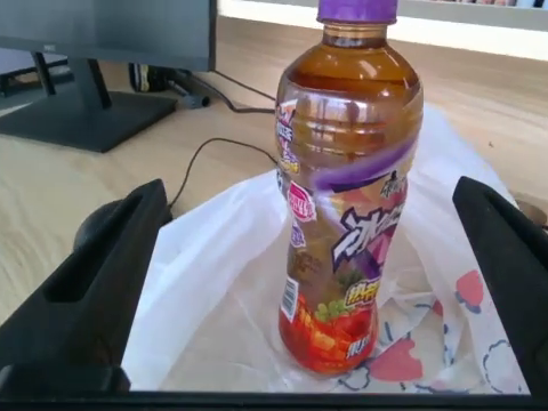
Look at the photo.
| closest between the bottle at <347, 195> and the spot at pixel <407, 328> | the bottle at <347, 195> |
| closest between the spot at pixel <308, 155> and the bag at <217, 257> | the spot at pixel <308, 155> |
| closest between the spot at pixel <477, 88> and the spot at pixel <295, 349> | the spot at pixel <295, 349> |
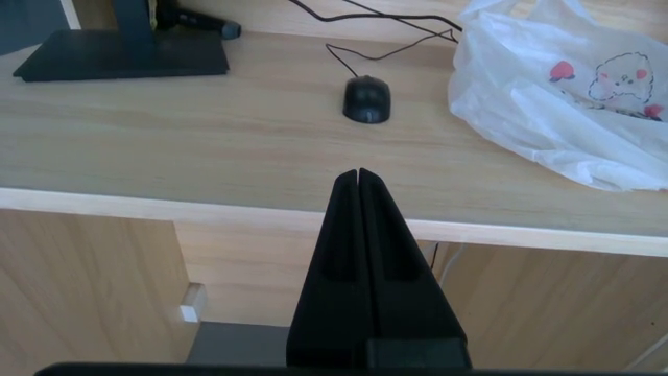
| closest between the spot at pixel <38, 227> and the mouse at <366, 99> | the mouse at <366, 99> |
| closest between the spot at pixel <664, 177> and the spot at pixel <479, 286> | the spot at pixel <664, 177> |
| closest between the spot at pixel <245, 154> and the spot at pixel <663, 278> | the spot at pixel <245, 154> |
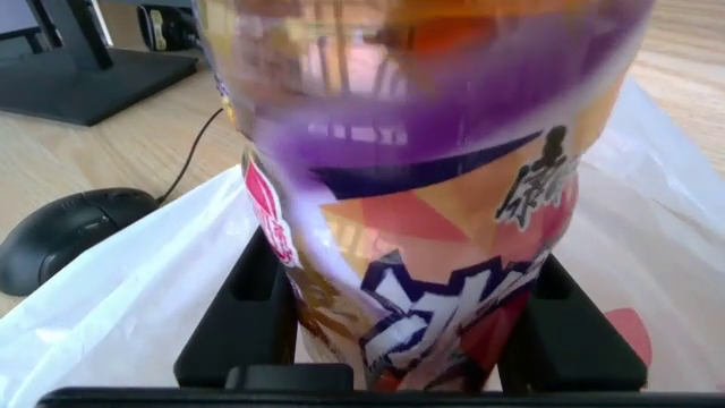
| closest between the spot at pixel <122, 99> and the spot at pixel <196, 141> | the spot at pixel <196, 141> |
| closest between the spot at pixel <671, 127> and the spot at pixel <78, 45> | the spot at pixel <671, 127> |
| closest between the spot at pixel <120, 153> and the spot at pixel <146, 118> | the spot at pixel <120, 153> |
